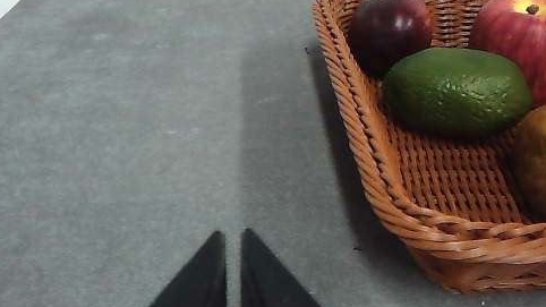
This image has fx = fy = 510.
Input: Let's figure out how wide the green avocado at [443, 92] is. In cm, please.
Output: 5.4 centimetres
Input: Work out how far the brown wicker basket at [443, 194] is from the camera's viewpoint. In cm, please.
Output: 28.3 centimetres
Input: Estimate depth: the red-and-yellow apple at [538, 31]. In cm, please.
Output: 31.4 centimetres
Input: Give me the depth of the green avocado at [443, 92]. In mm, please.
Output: 296 millimetres
